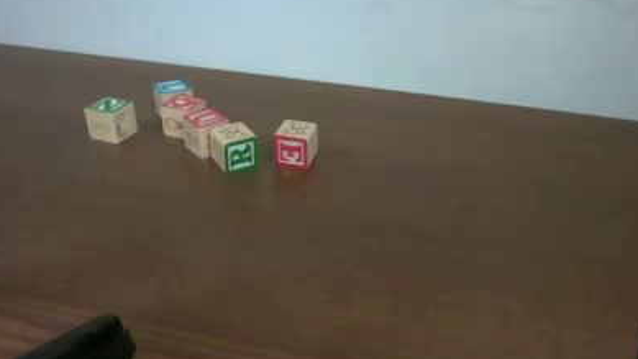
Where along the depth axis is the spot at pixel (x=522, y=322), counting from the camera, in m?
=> Estimated at 0.321 meters.
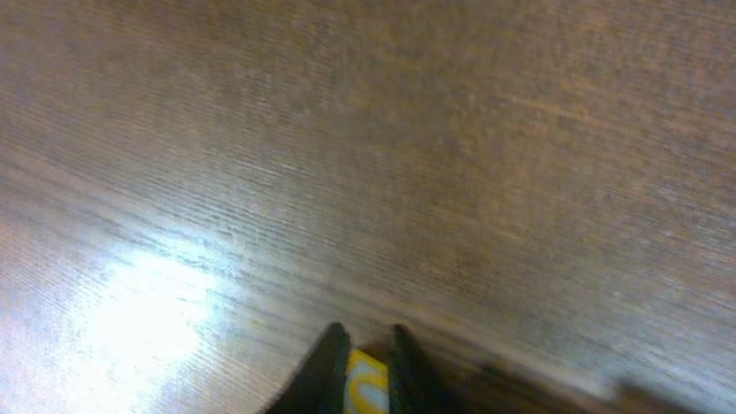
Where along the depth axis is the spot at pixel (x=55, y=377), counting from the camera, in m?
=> Estimated at 0.173 meters.
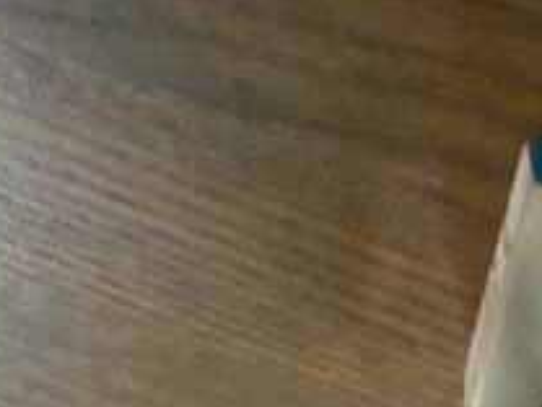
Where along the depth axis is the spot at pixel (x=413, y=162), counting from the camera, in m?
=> Estimated at 0.107 meters.
